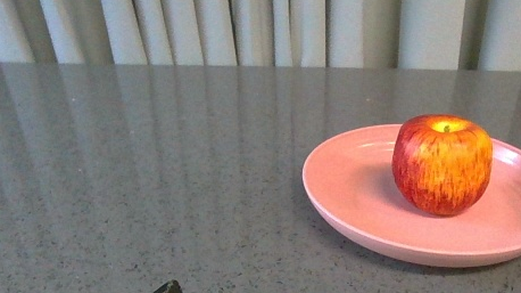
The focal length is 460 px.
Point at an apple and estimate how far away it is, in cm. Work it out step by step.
Position in the image: (444, 151)
Endpoints: (392, 154), (490, 174)
Apparent size = √((490 − 392)² + (174 − 154)²) = 100 px
Actual size ≈ 6.9 cm
Distance from the camera = focal length × actual size / apparent size = 460 × 6.9 / 100 = 31.7 cm
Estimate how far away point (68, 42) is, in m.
0.701
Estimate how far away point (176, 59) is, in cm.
71.4
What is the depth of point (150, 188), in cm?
37.7
